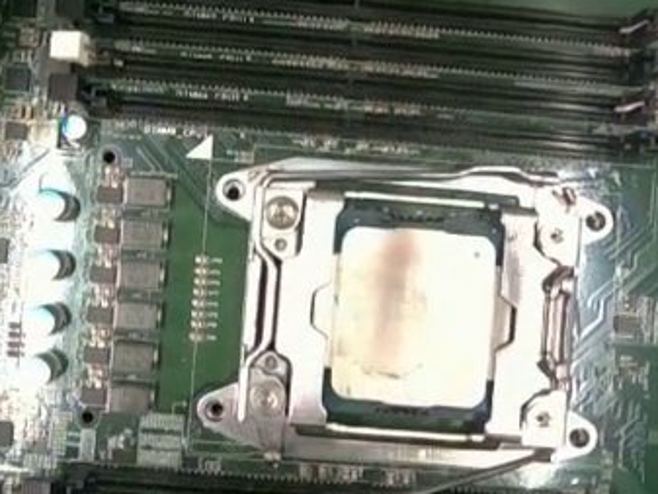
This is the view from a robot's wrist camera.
The surface at x=213, y=202 is how far from the cpu seen at x=412, y=311?
Options: 6 cm | 4 cm
=> 6 cm
How far does the cpu seen at x=412, y=311 lie from the point of view of this shot?
Options: 20 cm | 10 cm
=> 20 cm
Estimate how far the surface at x=336, y=174 lies from the metal-framed socket seen at x=270, y=330 in the physical scene.
Options: 3 cm | 4 cm
=> 4 cm
Could you check if the surface at x=336, y=174 is closer to the camera than 10 cm?
Options: No | Yes
=> No
Work out how far the surface at x=205, y=276 is from the surface at x=455, y=174.
Options: 4 cm | 2 cm | 7 cm
=> 7 cm
How far is the surface at x=133, y=444 to the surface at x=643, y=229?
Options: 7 cm | 10 cm | 15 cm | 5 cm
=> 15 cm
From the camera, how far is the surface at x=616, y=430?
Options: 21 cm | 9 cm | 33 cm | 14 cm
=> 21 cm
Where along the depth axis is the metal-framed socket seen at x=270, y=330, counting from the camera?
Options: 41 cm | 20 cm | 9 cm
=> 20 cm
